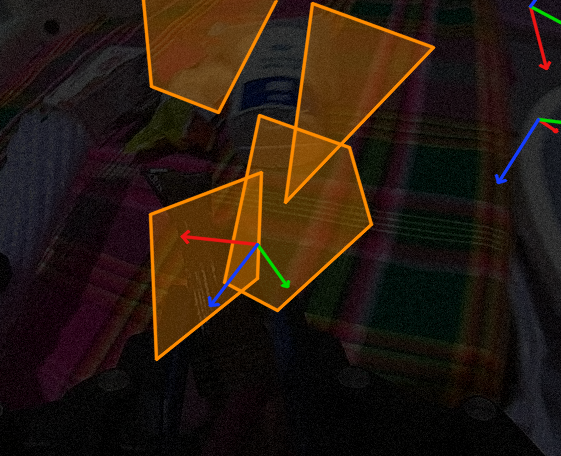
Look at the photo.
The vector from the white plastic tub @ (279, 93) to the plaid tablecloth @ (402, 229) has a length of 8.2 cm.
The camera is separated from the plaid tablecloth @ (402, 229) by 18.3 cm.
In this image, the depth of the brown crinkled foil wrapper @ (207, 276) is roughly 12.3 cm.
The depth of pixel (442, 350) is 14.5 cm.
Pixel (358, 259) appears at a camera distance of 17.7 cm.
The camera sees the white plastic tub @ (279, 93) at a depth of 18.2 cm.
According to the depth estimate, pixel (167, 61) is 31.5 cm from the camera.
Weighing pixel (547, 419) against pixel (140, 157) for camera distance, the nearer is pixel (547, 419).
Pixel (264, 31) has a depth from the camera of 20.6 cm.
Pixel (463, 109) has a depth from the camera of 22.7 cm.
